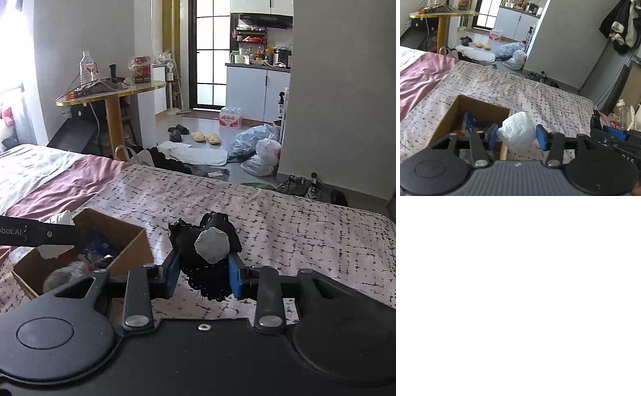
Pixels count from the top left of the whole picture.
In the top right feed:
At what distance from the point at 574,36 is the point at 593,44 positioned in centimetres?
29.6

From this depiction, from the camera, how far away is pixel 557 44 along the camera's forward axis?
1389 mm

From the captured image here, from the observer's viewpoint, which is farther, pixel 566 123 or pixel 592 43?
pixel 592 43

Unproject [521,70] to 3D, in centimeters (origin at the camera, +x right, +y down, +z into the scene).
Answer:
(1.7, -37.4, 167.1)

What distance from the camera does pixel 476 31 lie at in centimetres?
260.2

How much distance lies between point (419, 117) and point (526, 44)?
5.616ft

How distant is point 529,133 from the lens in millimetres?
137

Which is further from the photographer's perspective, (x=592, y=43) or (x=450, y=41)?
(x=450, y=41)

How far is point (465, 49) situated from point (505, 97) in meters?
1.624

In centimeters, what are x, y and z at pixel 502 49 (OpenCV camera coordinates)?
(-25.2, -70.2, 168.1)

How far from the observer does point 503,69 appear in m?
1.589

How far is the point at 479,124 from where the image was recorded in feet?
1.130

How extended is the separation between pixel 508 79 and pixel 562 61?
3.842 feet

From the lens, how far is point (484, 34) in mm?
2536

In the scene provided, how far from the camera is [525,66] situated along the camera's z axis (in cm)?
162.1

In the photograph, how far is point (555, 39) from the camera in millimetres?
1349

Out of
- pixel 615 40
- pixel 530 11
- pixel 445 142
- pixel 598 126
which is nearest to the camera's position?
pixel 445 142
